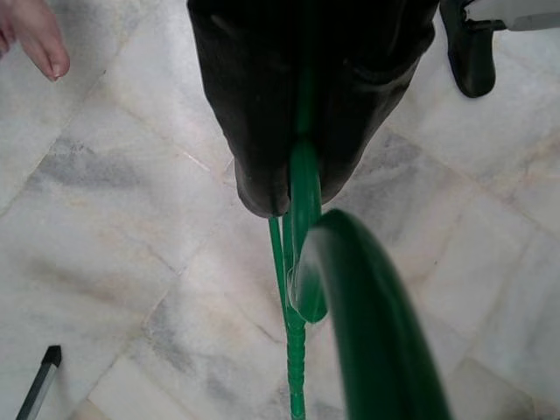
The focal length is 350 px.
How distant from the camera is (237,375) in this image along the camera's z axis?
0.664 m

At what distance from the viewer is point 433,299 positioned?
0.650 metres

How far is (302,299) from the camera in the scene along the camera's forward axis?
76mm

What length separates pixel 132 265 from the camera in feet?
2.148

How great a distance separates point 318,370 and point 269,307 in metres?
0.155

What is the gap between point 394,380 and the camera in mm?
48

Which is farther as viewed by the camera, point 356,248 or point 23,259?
point 23,259

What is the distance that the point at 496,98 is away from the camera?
0.624m

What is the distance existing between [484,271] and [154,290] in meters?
0.626

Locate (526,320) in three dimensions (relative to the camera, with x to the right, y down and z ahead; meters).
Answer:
(0.470, 0.203, 0.654)

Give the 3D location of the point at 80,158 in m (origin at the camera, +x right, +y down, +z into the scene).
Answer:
(-0.376, -0.105, 0.644)

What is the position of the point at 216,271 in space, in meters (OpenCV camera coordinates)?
(-0.121, 0.107, 0.653)

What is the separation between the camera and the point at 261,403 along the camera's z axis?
666 mm

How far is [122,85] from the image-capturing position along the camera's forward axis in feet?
2.071

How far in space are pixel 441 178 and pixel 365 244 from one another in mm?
641

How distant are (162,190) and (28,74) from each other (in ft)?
1.067

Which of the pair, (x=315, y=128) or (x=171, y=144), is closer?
(x=315, y=128)

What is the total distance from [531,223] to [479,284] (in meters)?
0.148

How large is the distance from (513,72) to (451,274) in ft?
1.259

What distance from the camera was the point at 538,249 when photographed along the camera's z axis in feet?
2.115
